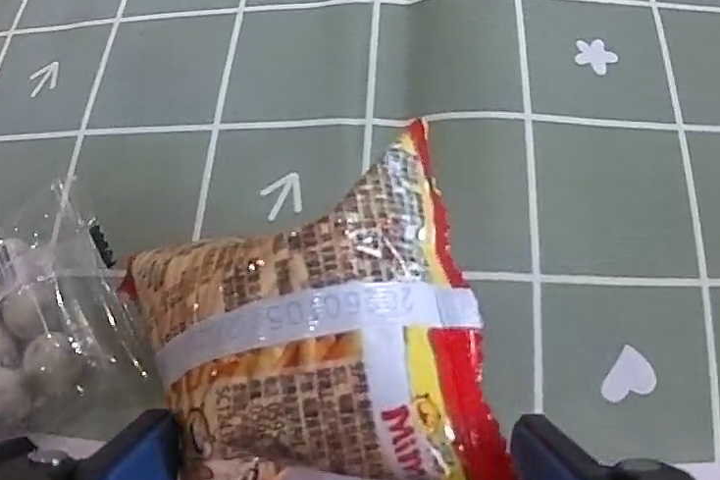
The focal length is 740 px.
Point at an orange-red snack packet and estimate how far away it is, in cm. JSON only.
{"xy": [327, 346], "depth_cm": 12.0}
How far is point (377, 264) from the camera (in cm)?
12.5
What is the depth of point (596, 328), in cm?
17.9
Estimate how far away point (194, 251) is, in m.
0.140
